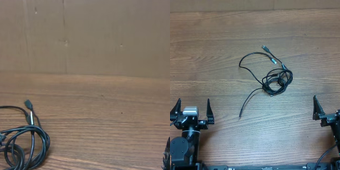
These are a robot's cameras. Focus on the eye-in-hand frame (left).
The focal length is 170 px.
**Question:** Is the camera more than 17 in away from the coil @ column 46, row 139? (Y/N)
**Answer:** N

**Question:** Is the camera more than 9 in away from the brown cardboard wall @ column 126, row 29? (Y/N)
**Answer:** Y

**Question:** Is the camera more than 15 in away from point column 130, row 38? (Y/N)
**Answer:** Y

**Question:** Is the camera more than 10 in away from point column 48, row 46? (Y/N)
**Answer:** Y

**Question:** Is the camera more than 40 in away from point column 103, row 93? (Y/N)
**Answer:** N

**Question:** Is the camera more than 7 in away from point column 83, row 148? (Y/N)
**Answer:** Y

